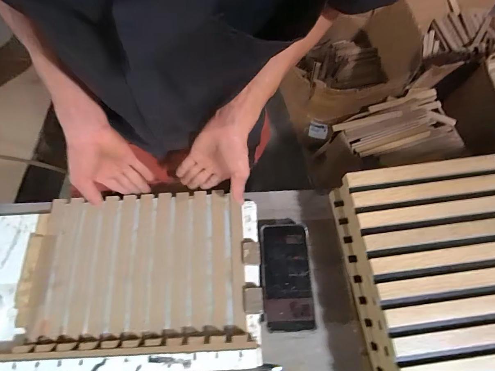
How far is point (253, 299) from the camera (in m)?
0.44
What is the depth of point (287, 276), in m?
0.46
